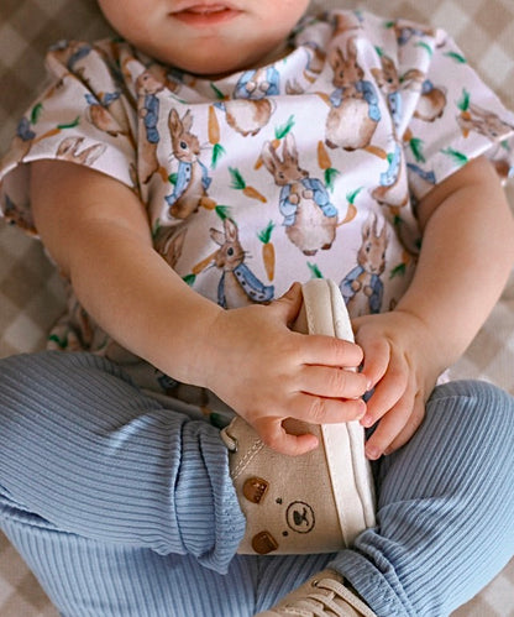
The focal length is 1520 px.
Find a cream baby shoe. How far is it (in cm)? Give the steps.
Location: (310, 477)
Edge pixels: (293, 552), (325, 280)
Apparent span = sqrt((325 - 293)^2 + (552 - 280)^2) = 274 px
True span ≈ 11.8 cm
Distance = focal length * true span / apparent span = 1520 * 11.8 / 274 = 65.5 cm
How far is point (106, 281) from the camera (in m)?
0.70
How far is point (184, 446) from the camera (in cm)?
67.0
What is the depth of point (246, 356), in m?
0.65
